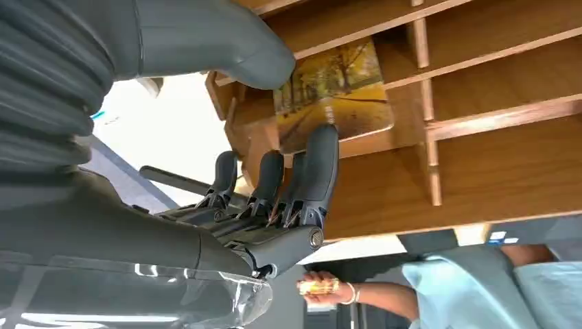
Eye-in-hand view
(1) Where along the depth axis is the surface at <481, 97>, counting from the camera?
Solution: Roughly 153 mm
(2) Pick the nearer of the surface at <504, 139> and the card near <334, 92>.
Solution: The card near <334, 92>
(3) What distance is the surface at <478, 136> from the camera at?
Solution: Roughly 202 mm
(4) how far away is the surface at <473, 146> from the camera in this shot
Solution: Roughly 198 mm
(5) what is distance between the surface at <446, 212> and the card near <334, 92>
Solution: Roughly 100 mm
(6) Distance of the surface at <481, 97> relative to the surface at <478, 136>?
Solution: Roughly 60 mm
(7) Tell me the distance between the camera and the surface at <446, 212>.
Solution: Roughly 177 mm
